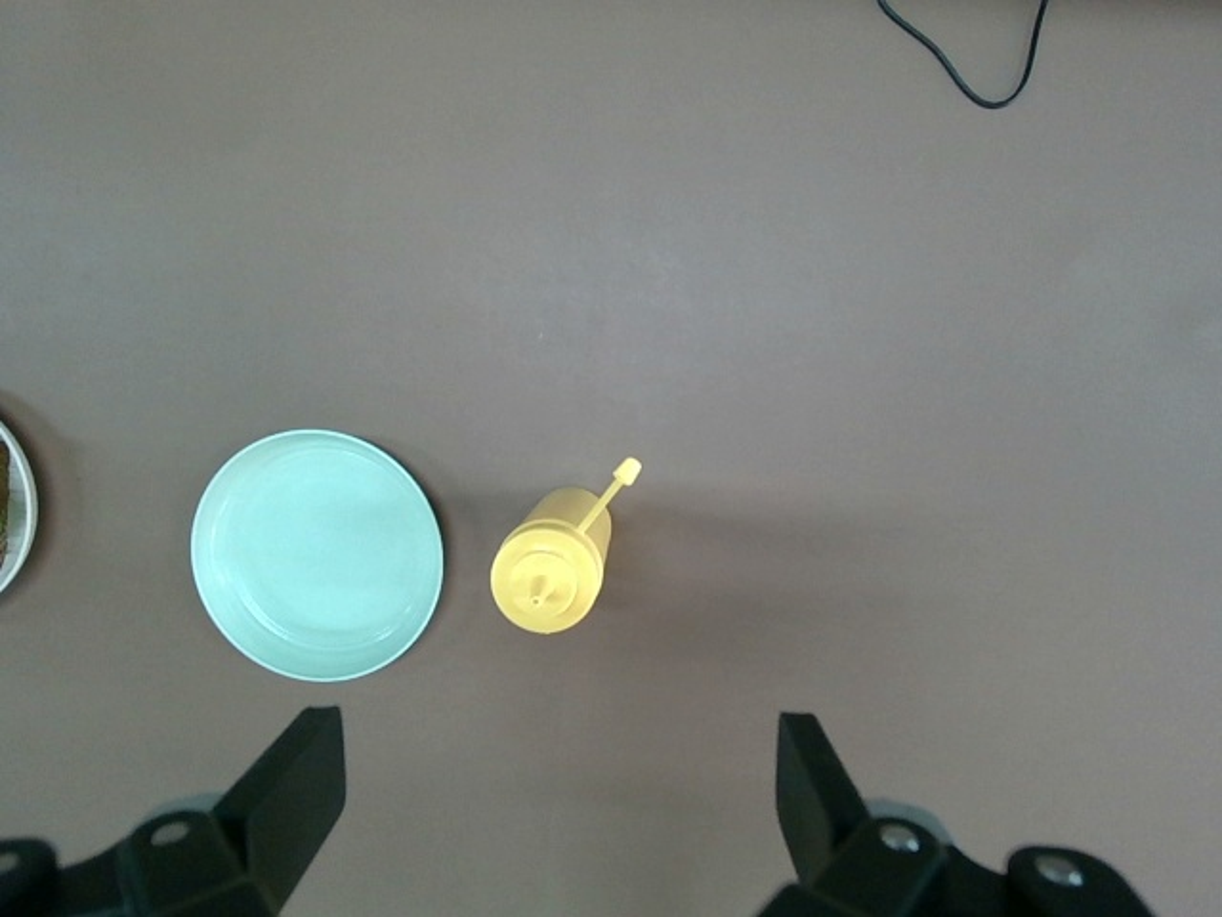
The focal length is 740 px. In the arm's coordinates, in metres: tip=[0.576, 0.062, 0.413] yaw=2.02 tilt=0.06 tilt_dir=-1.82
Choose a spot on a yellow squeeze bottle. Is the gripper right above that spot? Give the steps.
Yellow squeeze bottle: at (548, 562)
Where the gripper would land: (621, 497)
Gap right in the picture ≈ -0.035 m
Gap up in the picture ≈ -0.015 m
Picture right, in the arm's axes = (cos(yaw), sin(yaw)) = (cos(2.02), sin(2.02)) = (-0.434, 0.901)
Picture up, in the arm's axes = (-sin(yaw), cos(yaw)) = (-0.901, -0.434)
Move = gap right × picture right + gap up × picture up = -0.035 × (-0.434, 0.901) + (-0.015) × (-0.901, -0.434) = (0.029, -0.025) m
New position = tip + move = (0.576, 0.062) + (0.029, -0.025) = (0.605, 0.037) m
Distance to move = √(0.029² + (-0.025)²) = 0.038 m
Lined up (within 0.02 m)? 0.038 ≥ 0.02, so no
